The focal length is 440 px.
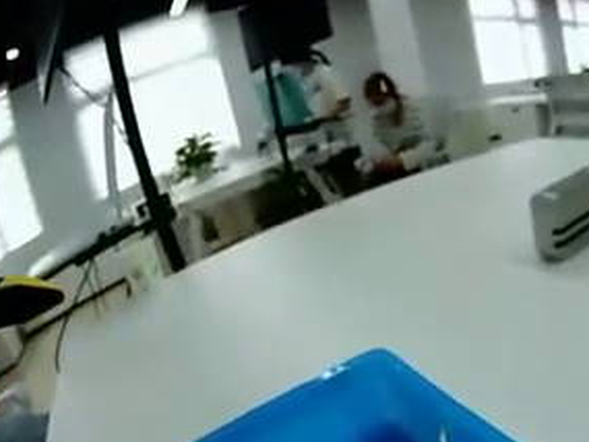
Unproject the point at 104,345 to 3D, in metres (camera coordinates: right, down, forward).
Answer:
(-0.265, 0.146, 0.534)

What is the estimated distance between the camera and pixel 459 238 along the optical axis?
0.478 m

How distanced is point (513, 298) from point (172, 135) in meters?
4.278

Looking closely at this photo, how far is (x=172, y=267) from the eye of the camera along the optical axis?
36.10 inches

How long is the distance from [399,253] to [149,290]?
1.395ft

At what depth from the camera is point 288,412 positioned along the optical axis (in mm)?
204

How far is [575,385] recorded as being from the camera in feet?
0.644

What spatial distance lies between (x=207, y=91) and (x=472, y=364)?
445.2cm

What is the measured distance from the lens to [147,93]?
4.109 meters

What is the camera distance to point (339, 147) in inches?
91.99

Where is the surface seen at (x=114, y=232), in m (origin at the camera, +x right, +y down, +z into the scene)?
(-0.326, 0.005, 0.739)

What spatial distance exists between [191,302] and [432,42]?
152.88 inches

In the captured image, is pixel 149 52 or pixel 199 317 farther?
pixel 149 52

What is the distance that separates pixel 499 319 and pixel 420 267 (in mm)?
143

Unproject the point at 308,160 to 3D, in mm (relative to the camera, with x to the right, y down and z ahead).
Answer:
(64, -311, 2241)

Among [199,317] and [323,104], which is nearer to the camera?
[199,317]

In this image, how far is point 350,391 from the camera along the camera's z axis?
0.212 meters

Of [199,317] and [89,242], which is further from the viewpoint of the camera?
[89,242]

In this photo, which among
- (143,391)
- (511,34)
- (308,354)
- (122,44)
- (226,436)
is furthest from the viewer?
(511,34)

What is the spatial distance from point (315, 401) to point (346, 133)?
2107 mm

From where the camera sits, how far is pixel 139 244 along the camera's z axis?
2.224ft

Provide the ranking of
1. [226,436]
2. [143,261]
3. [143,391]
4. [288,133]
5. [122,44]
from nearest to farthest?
[226,436] < [143,391] < [143,261] < [288,133] < [122,44]

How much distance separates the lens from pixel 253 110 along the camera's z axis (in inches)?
177.99
